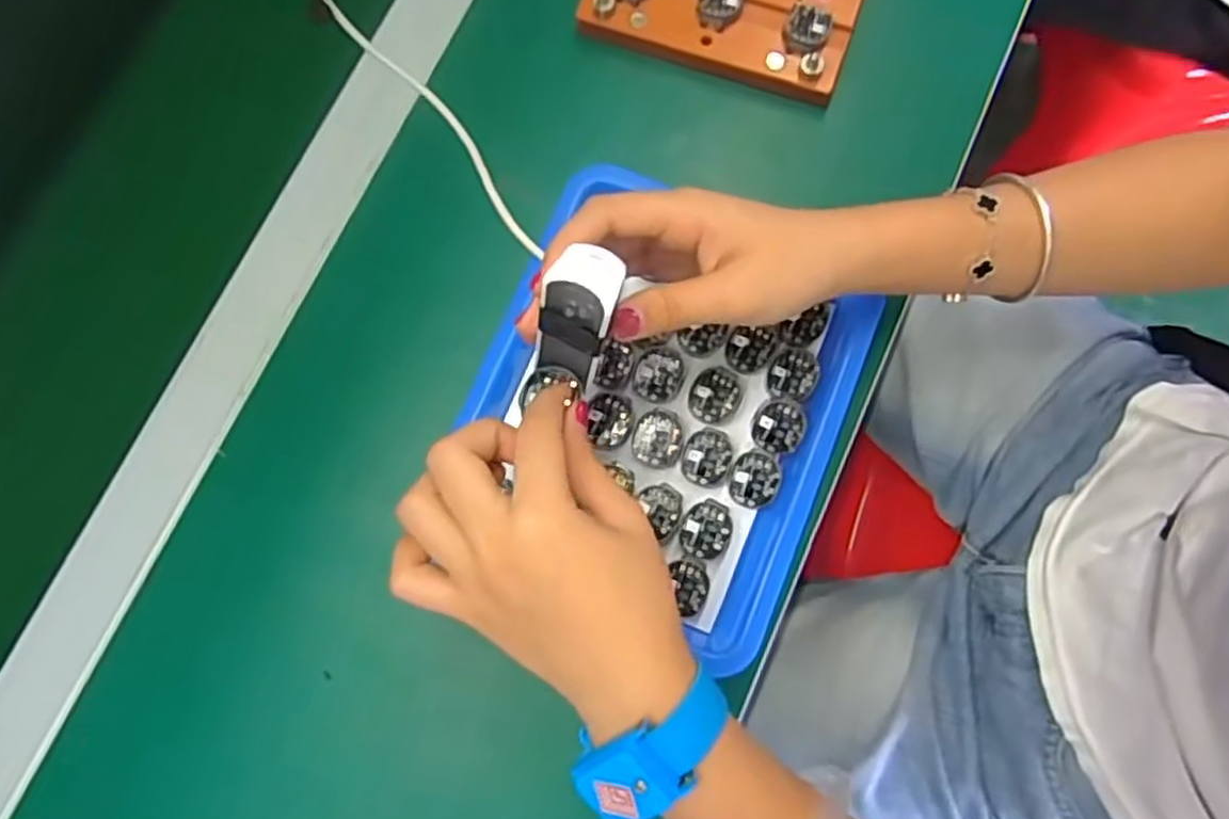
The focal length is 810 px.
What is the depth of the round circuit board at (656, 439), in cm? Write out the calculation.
Edge pixels: (656, 410), (656, 469)
True size ~ 3.0 cm
Size in the image = 469 - 410 = 59 px
Depth = focal length * true size / size in the image = 810 * 3.0 / 59 = 41.2 cm
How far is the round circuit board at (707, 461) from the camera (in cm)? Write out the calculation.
Edge pixels: (706, 428), (707, 488)
True size ~ 3.0 cm
Size in the image = sqrt((707 - 706)**2 + (488 - 428)**2) = 60 px
Depth = focal length * true size / size in the image = 810 * 3.0 / 60 = 40.5 cm
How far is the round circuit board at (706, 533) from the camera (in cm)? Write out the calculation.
Edge pixels: (707, 498), (707, 561)
True size ~ 3.1 cm
Size in the image = 561 - 498 = 63 px
Depth = focal length * true size / size in the image = 810 * 3.1 / 63 = 39.9 cm
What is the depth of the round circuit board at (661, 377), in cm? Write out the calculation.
Edge pixels: (660, 344), (660, 404)
True size ~ 3.1 cm
Size in the image = 404 - 344 = 60 px
Depth = focal length * true size / size in the image = 810 * 3.1 / 60 = 41.9 cm
